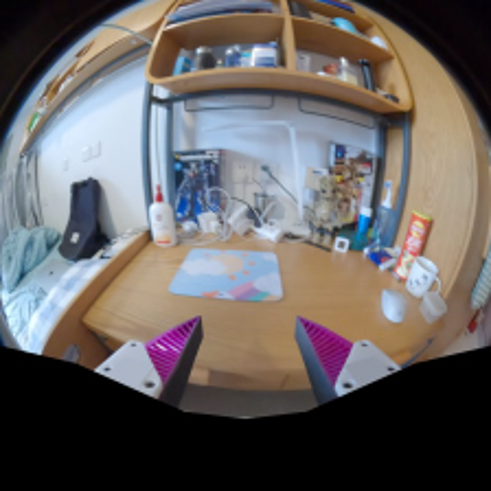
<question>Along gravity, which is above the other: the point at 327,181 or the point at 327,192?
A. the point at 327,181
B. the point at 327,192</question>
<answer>A</answer>
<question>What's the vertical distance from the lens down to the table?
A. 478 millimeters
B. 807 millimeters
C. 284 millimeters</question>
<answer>C</answer>
